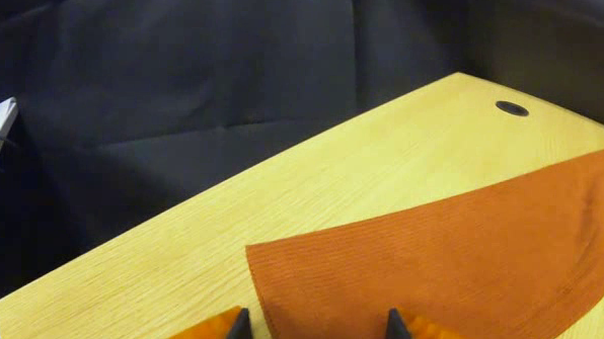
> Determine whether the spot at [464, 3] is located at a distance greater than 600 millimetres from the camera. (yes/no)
no
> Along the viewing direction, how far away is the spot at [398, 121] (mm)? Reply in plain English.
The spot at [398, 121] appears at a camera distance of 326 millimetres.
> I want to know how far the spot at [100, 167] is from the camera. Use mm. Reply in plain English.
From the lens, the spot at [100, 167] is about 523 millimetres away.
